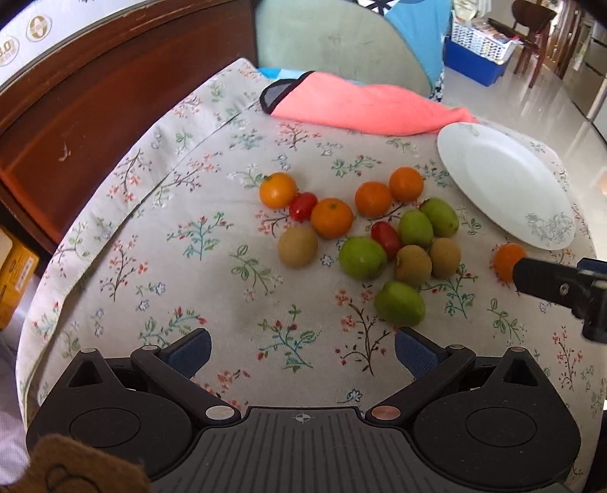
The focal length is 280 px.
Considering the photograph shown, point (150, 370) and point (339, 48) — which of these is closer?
point (150, 370)

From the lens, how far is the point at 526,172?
27.8 cm

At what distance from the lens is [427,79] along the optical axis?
365mm

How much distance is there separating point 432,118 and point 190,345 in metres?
0.36

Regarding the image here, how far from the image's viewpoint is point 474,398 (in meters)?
0.06

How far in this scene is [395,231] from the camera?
20.8 centimetres

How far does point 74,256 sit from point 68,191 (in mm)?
74

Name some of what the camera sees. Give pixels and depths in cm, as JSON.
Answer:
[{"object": "floral-cloth tabletop", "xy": [213, 243], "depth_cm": 21.8}]

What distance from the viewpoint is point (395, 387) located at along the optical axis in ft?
0.54

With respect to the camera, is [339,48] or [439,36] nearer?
[439,36]

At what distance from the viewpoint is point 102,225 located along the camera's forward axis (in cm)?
21.1

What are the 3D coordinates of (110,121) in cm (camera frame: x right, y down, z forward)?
(-20.1, -14.6, 21.7)

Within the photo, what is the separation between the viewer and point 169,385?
0.231ft

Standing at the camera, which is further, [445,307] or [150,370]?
[445,307]

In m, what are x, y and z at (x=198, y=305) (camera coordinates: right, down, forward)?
(-0.076, 0.031, 0.192)

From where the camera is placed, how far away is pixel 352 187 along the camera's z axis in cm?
24.8

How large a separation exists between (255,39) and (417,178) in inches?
16.12

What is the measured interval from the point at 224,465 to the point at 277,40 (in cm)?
55.5
